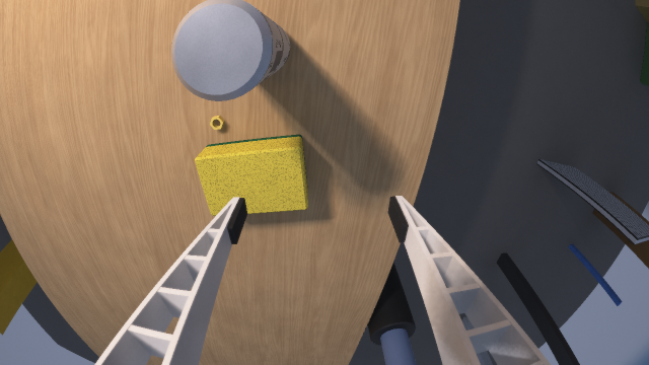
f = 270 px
How far away from the viewer does the spot at pixel 164,169 sit?
It's 27.7 cm away.

What's the depth of the sponge at 255,173 in this frame?
The depth is 24.5 cm.

the nut at 213,123 or the can at 227,49 nearer to camera
Looks like the can.

